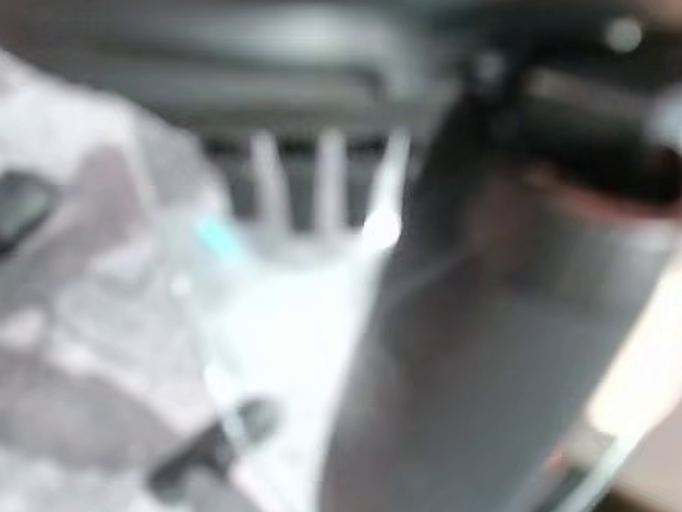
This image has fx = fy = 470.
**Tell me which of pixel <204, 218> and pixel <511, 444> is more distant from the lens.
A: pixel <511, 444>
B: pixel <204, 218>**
B

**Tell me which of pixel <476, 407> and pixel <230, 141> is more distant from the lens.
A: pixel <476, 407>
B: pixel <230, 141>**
B

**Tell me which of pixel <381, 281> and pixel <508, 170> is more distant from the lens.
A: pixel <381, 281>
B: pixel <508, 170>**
A

